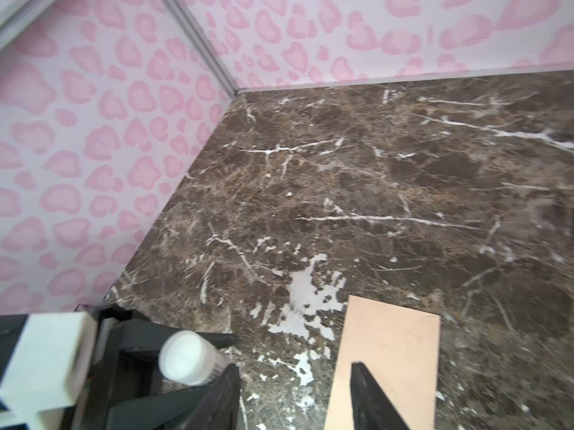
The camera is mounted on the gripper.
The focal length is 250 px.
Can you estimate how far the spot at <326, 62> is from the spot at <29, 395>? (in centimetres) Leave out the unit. 66.7
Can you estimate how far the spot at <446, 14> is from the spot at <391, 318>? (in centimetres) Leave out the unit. 46.9
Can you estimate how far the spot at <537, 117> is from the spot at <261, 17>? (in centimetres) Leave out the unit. 56.8
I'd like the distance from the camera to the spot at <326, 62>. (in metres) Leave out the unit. 0.587
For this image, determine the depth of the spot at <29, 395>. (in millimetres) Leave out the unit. 99
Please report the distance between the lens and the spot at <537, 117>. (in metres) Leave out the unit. 0.345
